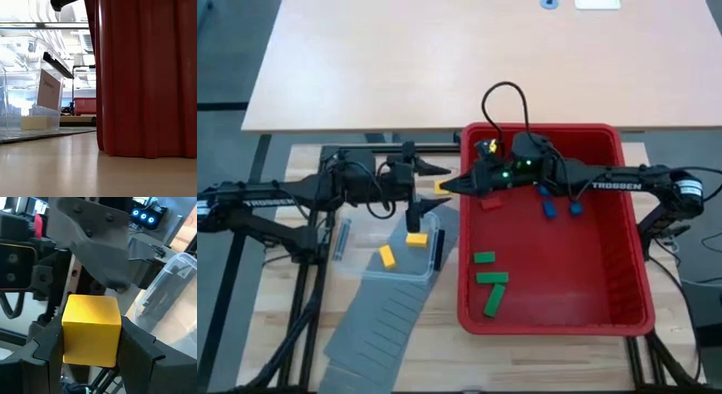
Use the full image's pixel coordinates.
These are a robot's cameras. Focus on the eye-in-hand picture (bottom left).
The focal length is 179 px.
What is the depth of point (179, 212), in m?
2.067
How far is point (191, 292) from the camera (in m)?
0.485
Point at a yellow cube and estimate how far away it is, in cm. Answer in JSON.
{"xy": [91, 335], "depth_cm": 9.4}
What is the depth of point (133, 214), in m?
2.399
